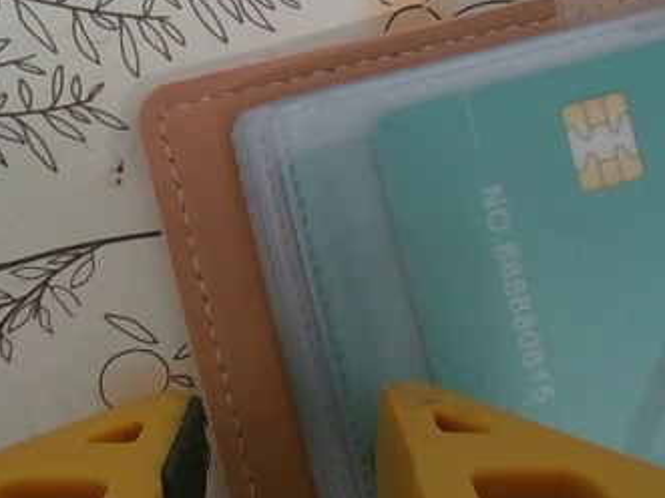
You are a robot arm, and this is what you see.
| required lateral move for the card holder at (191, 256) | Left. |
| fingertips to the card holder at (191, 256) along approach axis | 0.013 m. |
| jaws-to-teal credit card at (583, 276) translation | Right 0.037 m, up 0.013 m, forward 0.012 m. |
